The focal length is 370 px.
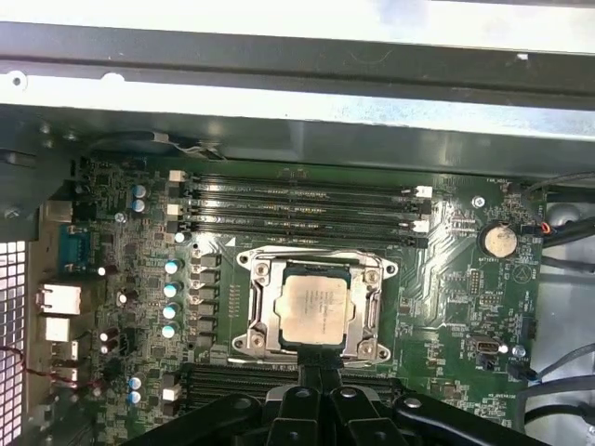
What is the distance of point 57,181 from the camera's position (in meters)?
0.189

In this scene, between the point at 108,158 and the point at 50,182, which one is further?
the point at 108,158

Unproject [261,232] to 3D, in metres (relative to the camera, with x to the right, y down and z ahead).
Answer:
(-0.023, 0.003, 0.237)

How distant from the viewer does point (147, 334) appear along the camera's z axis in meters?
0.244

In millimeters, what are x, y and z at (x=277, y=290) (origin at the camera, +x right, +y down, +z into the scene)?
(-13, 40, 234)

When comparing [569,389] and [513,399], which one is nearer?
[569,389]

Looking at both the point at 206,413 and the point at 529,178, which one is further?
the point at 529,178

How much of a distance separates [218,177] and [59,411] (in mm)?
180

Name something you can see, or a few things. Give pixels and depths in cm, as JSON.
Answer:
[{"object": "round coin battery", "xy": [499, 242], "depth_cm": 23.0}, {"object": "cpu", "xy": [316, 311], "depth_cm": 23.2}]

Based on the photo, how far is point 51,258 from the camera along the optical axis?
22.3 centimetres

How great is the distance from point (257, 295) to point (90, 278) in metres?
0.106

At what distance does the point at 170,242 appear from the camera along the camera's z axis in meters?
0.238

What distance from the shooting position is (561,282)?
0.823 feet

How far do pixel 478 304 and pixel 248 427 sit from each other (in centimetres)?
18.8

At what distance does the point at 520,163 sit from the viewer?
18.4cm

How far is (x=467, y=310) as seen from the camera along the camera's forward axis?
238 mm

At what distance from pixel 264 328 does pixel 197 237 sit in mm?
74

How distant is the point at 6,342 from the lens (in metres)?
0.195
